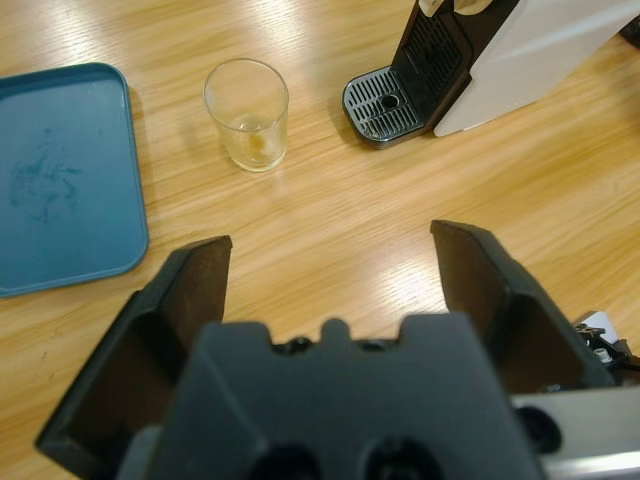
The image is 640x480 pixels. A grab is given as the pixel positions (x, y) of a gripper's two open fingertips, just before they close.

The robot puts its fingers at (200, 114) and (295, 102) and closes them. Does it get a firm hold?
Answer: Yes

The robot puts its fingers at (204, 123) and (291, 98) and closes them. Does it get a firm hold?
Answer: Yes

